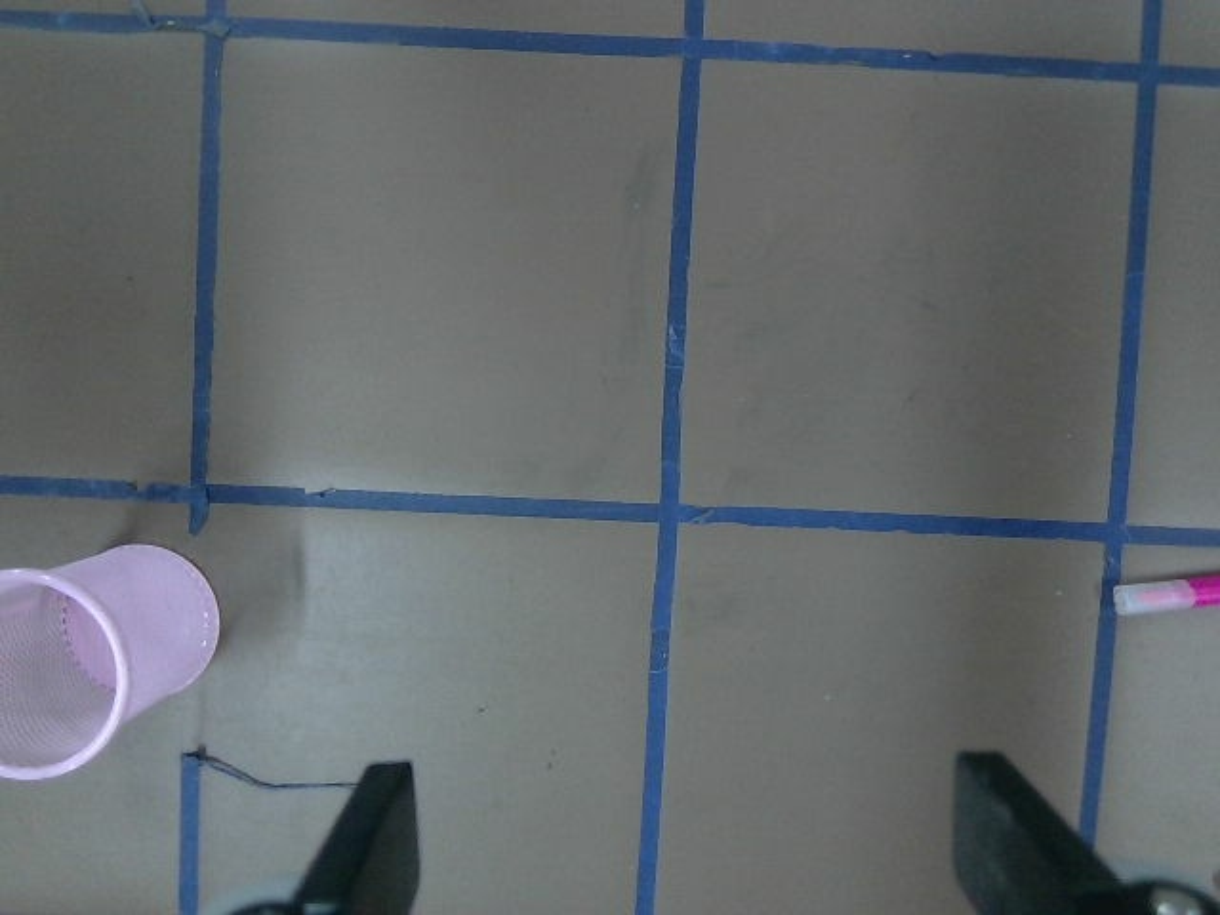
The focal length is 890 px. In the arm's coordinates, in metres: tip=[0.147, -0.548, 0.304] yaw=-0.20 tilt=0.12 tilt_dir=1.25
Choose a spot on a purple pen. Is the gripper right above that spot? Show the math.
Purple pen: pixel (1184, 591)
Where the gripper would land: (631, 570)
Gap right in the picture: about 0.290 m
Gap up in the picture: about -0.019 m
Picture right, in the arm's axes = (cos(yaw), sin(yaw)) = (cos(-0.20), sin(-0.20)) = (0.980, -0.199)
Picture up, in the arm's axes = (-sin(yaw), cos(yaw)) = (0.199, 0.980)
Move = gap right * picture right + gap up * picture up = 0.290 * (0.980, -0.199) + (-0.019) * (0.199, 0.980) = (0.280, -0.076) m
New position = tip + move = (0.147, -0.548) + (0.280, -0.076) = (0.427, -0.624) m
Distance to move = sqrt(0.280^2 + (-0.076)^2) = 0.290 m
Lined up (within 0.02 m)? 0.290 >= 0.02, so no
